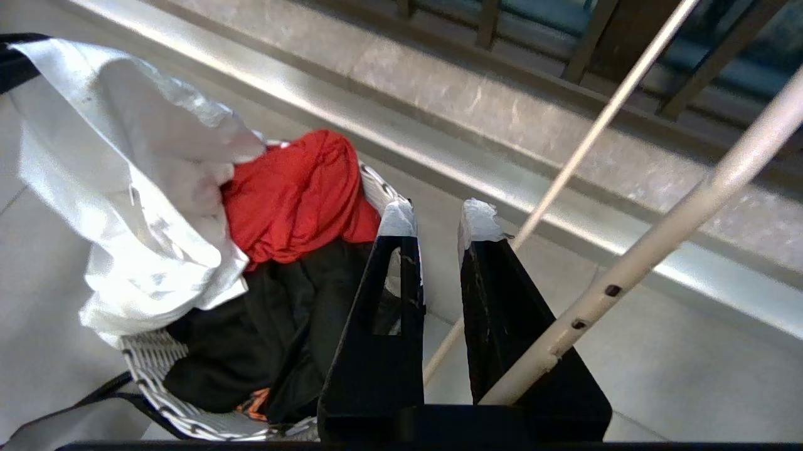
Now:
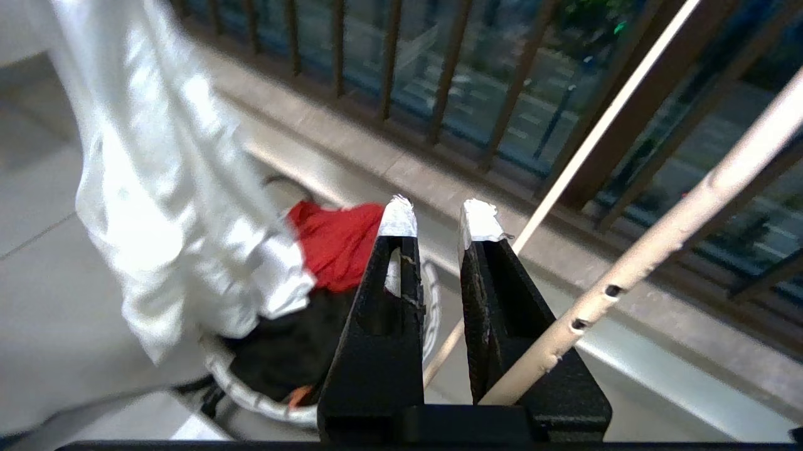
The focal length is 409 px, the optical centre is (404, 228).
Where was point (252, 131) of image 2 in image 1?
[194, 35]
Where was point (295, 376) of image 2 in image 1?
[250, 376]
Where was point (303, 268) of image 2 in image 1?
[233, 241]
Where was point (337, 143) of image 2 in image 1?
[285, 36]
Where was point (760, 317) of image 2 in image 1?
out of view
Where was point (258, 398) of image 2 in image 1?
[200, 418]
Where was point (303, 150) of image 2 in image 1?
[254, 51]
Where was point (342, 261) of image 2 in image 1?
[281, 226]
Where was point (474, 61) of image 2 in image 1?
out of view
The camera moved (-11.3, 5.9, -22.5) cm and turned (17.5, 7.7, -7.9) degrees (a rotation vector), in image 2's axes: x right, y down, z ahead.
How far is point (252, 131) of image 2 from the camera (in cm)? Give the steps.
Match in image 1: (194, 35)
Lens distortion: small
Without the rotation = (194, 35) rotated by (-17.5, -7.7, 7.9) degrees = (166, 135)
Parallax in x = 166 − 252 = -86 px
Pixels from centre = 166 − 404 = -238 px
Depth = (focal length × move right − pixels from centre × move ahead) ÷ parallax = (409 × (-11.3) − (-238) × (-22.5)) ÷ (-86) = (-4621.7 − 5355) ÷ (-86) = -9976.7 ÷ (-86) = 116.0 cm
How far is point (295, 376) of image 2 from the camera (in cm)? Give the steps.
Match in image 1: (250, 376)
Lens distortion: small
Without the rotation = (250, 376) rotated by (-17.5, -7.7, 7.9) degrees = (113, 524)
Parallax in x = 113 − 295 = -182 px
Pixels from centre = 113 − 404 = -291 px
Depth = (focal length × move right − pixels from centre × move ahead) ÷ parallax = (409 × (-11.3) − (-291) × (-22.5)) ÷ (-182) = (-4621.7 − 6547.5) ÷ (-182) = -11169.2 ÷ (-182) = 61.4 cm
